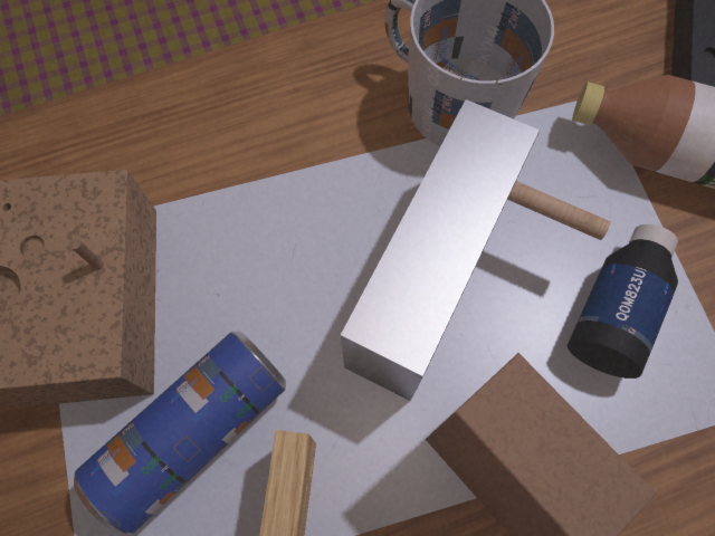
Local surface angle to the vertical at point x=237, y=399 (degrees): 55 deg
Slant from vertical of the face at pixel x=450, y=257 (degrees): 90 deg
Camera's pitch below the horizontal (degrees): 70 deg
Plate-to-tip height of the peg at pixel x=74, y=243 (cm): 3.5 centimeters
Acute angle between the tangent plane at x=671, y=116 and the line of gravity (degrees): 63 deg
